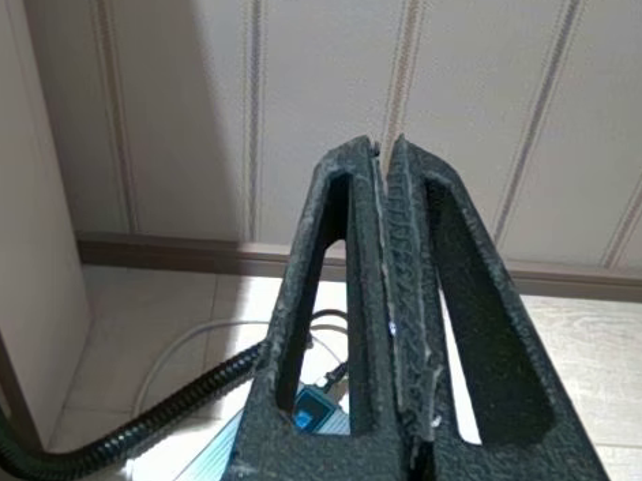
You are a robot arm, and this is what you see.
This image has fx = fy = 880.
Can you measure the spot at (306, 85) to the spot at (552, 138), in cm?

21.5 cm.

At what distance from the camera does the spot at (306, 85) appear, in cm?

73.8 cm.

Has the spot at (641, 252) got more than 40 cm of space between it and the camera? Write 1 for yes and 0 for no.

1

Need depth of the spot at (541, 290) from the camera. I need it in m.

0.880 m.

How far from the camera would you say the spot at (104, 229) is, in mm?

886 mm.

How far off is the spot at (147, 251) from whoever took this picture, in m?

0.901 m.

